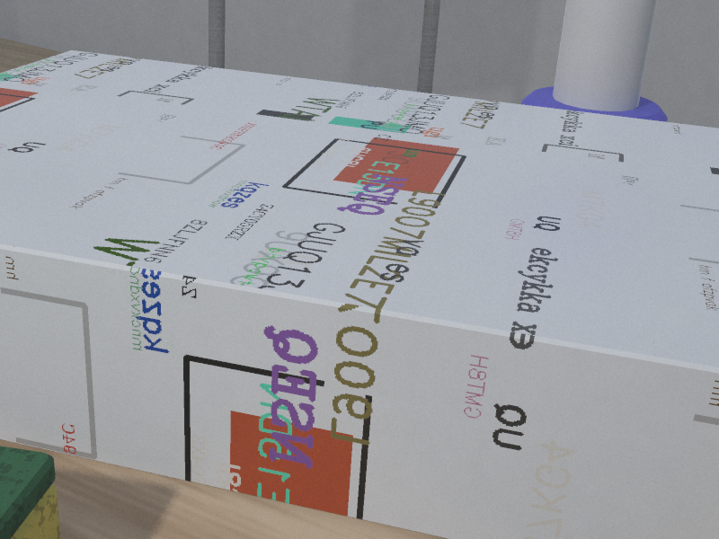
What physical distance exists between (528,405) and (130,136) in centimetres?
15.8

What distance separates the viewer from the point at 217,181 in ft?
0.824

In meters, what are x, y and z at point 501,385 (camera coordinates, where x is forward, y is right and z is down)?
(0.185, 0.028, 0.023)

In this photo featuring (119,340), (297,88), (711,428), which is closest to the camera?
(711,428)

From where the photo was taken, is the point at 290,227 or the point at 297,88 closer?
the point at 290,227

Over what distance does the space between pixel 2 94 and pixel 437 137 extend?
150 mm

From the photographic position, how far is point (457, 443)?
19.3 cm

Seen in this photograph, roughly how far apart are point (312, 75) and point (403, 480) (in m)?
3.242

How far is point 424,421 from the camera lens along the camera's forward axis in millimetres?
193

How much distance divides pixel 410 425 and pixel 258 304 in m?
0.040

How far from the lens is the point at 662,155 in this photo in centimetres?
30.2

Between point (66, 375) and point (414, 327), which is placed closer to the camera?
point (414, 327)

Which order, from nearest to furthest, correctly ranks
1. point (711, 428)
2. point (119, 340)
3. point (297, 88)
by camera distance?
point (711, 428) → point (119, 340) → point (297, 88)

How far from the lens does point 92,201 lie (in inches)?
9.12

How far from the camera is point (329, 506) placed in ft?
0.681

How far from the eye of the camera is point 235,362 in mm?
199

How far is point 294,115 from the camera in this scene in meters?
0.319

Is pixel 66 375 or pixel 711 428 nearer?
pixel 711 428

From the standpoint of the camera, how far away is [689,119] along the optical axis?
8.728 feet

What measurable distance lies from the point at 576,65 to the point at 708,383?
0.279 metres

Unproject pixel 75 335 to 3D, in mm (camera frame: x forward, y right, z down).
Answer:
(208, -63, 15)

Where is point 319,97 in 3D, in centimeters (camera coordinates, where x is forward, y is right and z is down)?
(34.5, -1.5, -6.4)

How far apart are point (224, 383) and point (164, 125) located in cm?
12.4
